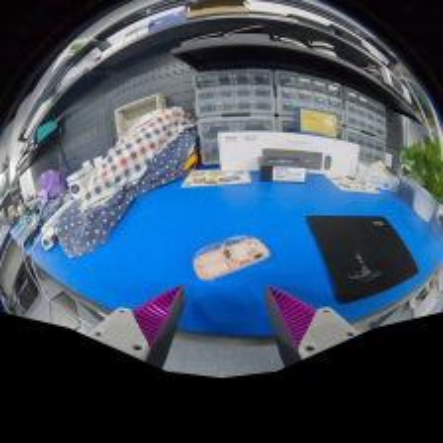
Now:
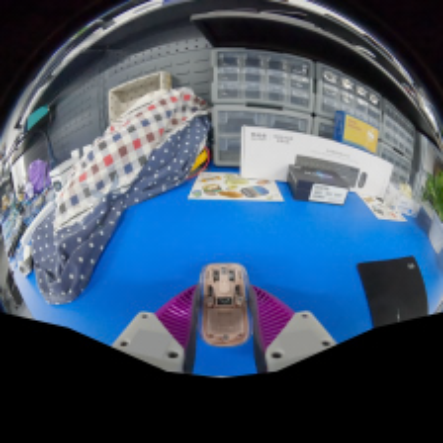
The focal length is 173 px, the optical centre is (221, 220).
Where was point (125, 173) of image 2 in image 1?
[135, 170]
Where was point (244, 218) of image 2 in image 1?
[218, 194]
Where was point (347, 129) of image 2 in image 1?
[303, 121]
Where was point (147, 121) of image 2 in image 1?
[149, 134]
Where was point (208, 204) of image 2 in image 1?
[195, 189]
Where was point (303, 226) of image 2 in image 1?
[262, 195]
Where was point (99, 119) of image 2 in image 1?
[108, 134]
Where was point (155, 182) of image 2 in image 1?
[157, 178]
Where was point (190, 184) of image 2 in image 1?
[183, 179]
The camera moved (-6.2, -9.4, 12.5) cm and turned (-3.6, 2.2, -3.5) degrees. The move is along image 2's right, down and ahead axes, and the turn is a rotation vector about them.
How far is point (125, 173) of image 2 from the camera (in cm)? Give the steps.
Same point in image 1: (135, 170)
Lens distortion: too large to triangulate
Depth by eye ≈ 31.5 cm
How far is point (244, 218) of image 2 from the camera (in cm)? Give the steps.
Same point in image 1: (218, 194)
Lens distortion: small
Without the rotation = (218, 194) rotated by (3.6, -2.2, 3.5) degrees = (213, 182)
Parallax in y = 182 − 218 = -36 px
Pixels from centre = 182 − 220 = -38 px
Depth = (focal length × move down − pixels from centre × move ahead) / parallax = (173 × (-9.4) − (-38) × 12.5) / (-36) = (-1626.2 − (-475)) / (-36) = -1151.2 / (-36) = 32.0 cm
